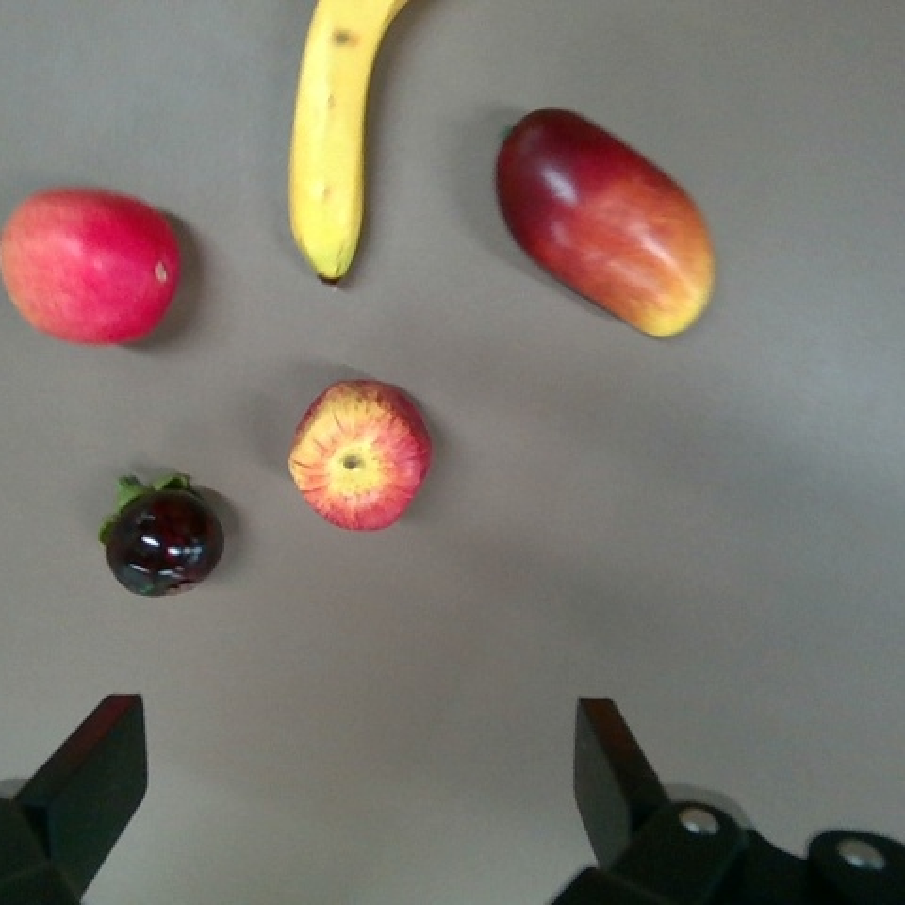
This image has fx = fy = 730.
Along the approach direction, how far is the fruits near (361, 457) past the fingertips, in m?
0.186 m.
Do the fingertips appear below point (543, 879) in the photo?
No.
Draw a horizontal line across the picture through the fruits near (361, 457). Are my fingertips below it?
Yes.
